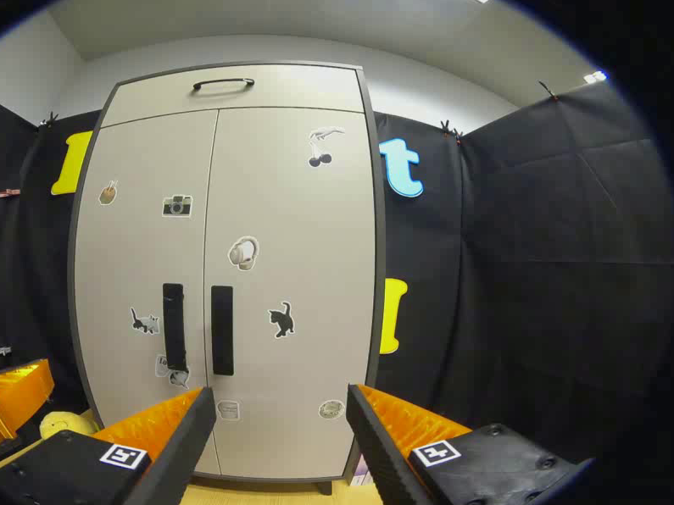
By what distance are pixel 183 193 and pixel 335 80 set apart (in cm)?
38.0

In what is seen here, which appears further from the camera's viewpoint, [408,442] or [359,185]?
[359,185]

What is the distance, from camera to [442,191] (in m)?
1.070

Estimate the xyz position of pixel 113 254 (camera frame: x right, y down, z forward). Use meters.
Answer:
(-0.370, -0.002, 0.343)

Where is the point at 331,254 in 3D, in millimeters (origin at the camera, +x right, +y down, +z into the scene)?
(-7, 3, 395)

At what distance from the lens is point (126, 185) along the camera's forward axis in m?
0.351

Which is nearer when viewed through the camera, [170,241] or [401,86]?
[170,241]

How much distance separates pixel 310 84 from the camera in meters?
0.428

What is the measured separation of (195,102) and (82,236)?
354 millimetres

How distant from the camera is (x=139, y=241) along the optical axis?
1.149 feet

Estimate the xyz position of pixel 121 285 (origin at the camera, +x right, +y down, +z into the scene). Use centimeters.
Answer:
(-35.2, 6.0, 34.3)

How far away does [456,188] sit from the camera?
1099 millimetres

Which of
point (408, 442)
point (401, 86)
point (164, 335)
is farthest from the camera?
point (401, 86)

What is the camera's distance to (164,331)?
0.348m

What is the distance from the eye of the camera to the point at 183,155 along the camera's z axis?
0.371 meters

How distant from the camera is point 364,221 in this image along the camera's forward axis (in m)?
0.407

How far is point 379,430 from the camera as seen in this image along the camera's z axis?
9.9 centimetres

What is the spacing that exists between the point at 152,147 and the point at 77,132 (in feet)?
2.707

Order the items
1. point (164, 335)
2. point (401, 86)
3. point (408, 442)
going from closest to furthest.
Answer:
point (408, 442)
point (164, 335)
point (401, 86)

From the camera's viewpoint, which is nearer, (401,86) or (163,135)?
(163,135)

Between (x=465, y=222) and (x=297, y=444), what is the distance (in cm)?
105.7

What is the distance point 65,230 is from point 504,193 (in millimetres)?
1570

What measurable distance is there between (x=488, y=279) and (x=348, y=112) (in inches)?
31.64
